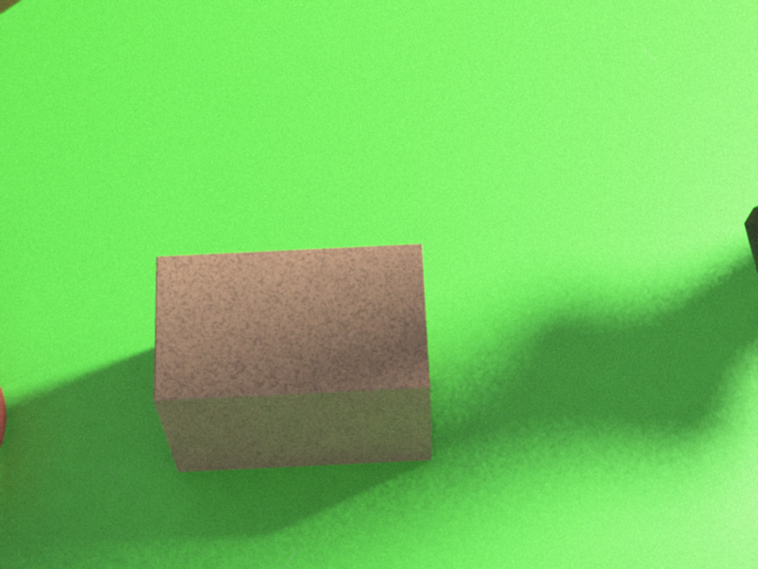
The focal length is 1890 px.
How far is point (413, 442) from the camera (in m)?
0.86
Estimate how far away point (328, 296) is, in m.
0.82
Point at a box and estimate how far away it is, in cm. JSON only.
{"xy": [293, 357], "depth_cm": 81.2}
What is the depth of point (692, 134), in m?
0.95
